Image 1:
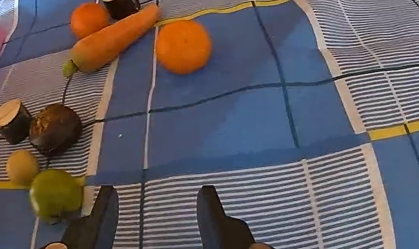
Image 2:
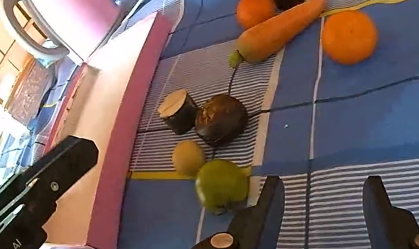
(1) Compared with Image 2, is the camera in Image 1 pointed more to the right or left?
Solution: Right.
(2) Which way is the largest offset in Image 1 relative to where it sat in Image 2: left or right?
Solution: Left.
